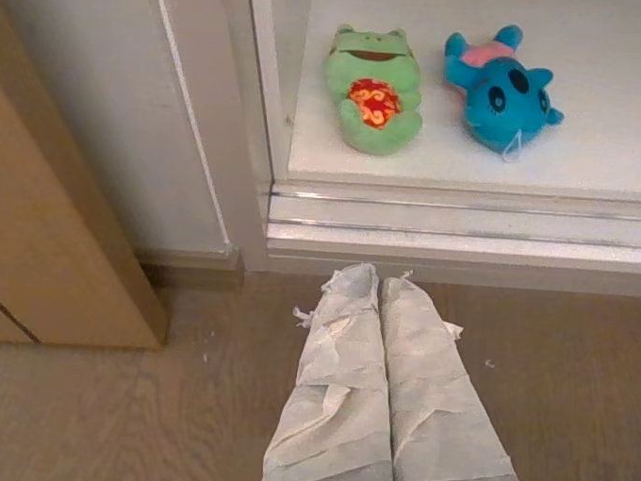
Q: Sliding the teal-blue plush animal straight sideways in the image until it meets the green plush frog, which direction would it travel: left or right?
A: Left.
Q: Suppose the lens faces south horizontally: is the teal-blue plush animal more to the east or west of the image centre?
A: West.
